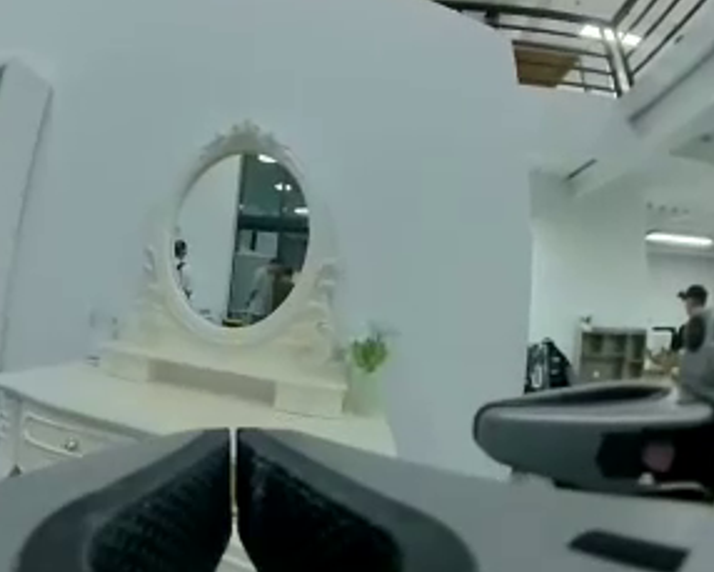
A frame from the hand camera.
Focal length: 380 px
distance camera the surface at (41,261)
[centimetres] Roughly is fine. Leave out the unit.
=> 107
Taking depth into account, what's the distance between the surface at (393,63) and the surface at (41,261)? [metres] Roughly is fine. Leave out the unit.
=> 1.49
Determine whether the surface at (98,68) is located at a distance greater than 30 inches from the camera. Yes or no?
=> Yes.
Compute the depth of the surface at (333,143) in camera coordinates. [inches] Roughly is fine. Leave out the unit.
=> 45
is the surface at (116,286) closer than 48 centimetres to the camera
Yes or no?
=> No.
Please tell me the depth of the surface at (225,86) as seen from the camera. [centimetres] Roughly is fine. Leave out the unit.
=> 114
